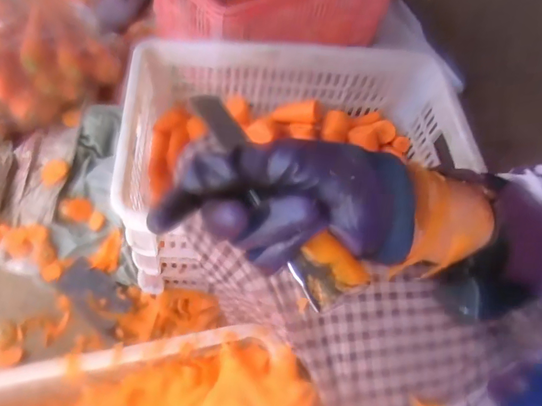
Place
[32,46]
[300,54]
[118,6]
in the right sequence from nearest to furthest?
1. [300,54]
2. [32,46]
3. [118,6]

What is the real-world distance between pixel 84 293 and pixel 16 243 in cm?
16.9

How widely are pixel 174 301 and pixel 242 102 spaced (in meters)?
0.41

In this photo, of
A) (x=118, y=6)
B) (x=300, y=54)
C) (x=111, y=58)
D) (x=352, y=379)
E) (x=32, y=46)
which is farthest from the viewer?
(x=118, y=6)

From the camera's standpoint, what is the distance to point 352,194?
0.24 metres

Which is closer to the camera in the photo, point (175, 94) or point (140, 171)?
point (140, 171)

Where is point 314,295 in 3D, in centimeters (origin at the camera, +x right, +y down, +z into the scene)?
(2.4, 5.4, 23.8)

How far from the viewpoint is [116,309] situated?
696mm

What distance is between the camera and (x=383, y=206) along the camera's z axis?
24.8 cm

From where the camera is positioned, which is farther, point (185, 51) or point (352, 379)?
point (185, 51)

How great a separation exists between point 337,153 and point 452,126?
0.50m

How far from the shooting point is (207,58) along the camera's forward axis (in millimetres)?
711

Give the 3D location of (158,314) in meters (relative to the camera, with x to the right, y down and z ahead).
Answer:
(-0.207, 0.205, 0.711)

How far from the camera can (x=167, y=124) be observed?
797 mm

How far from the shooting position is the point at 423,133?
2.407 feet

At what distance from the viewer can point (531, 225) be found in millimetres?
303

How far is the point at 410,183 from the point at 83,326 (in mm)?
616

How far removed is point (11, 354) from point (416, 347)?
2.048 ft

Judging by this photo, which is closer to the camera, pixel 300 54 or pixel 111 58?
pixel 300 54

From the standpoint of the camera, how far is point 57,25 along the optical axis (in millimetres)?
953

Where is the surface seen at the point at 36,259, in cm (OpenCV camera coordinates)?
(-45.1, 10.9, 71.3)

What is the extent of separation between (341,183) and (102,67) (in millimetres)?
885

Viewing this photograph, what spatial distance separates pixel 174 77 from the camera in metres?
0.77
